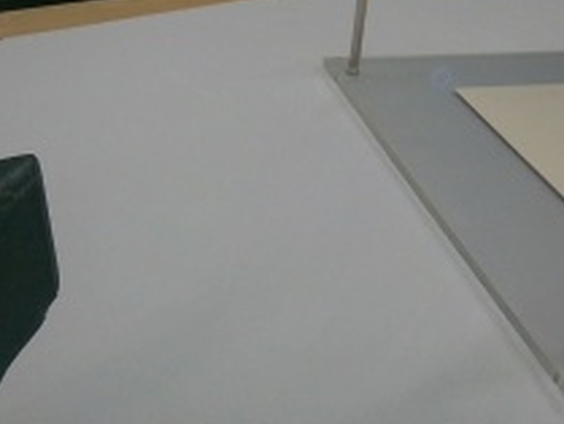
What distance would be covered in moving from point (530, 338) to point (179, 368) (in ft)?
0.368

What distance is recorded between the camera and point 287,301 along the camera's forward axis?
0.199 m

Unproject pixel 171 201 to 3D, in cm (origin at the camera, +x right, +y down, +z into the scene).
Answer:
(-4.5, -0.5, 23.9)

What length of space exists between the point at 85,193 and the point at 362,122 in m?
0.143

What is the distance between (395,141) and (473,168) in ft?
0.132

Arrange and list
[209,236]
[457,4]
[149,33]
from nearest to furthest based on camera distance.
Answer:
[209,236]
[149,33]
[457,4]

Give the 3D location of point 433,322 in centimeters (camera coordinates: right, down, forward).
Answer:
(5.1, 3.7, 19.6)

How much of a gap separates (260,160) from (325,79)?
99mm

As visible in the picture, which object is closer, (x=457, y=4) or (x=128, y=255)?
(x=128, y=255)

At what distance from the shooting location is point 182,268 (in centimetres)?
20.9

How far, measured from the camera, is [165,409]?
164 mm

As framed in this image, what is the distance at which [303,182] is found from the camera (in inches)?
10.11

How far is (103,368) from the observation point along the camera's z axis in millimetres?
173

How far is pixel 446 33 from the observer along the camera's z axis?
0.423 meters

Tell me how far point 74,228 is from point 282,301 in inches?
3.34

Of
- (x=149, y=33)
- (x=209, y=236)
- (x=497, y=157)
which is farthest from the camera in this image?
(x=149, y=33)

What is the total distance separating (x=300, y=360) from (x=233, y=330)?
0.024 meters

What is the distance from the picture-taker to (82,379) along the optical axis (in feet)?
0.558

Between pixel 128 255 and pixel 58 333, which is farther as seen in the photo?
pixel 128 255

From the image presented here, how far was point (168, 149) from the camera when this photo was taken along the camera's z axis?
10.64 inches

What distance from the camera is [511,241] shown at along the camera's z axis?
23.2 centimetres

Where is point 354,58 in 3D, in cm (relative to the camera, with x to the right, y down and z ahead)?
(4.4, -9.2, 34.5)

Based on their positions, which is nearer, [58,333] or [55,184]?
[58,333]
